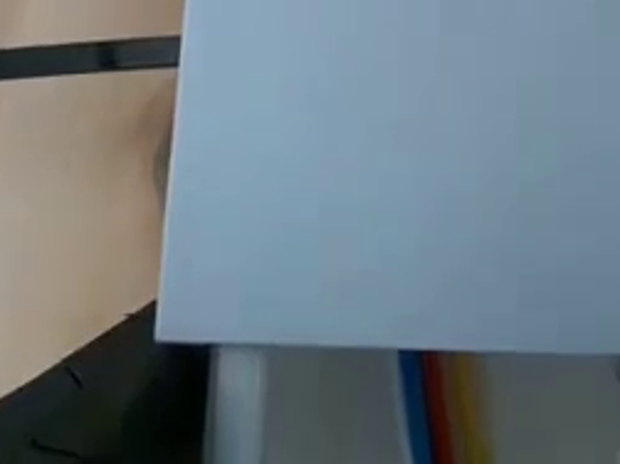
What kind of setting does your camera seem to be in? It seems to be an indoor space with light wood-toned surfaces and a dark area below them.
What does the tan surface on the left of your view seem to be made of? Wood or wood-look laminate.
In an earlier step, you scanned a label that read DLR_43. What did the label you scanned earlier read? The label you scanned read DLR_43.
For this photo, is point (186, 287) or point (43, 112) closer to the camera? Point (186, 287).
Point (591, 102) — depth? Approx. 78 millimeters.
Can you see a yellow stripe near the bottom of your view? Yes, there is one.
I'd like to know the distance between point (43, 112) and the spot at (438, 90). Approx. 103 millimeters.
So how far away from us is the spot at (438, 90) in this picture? Approx. 80 millimeters.
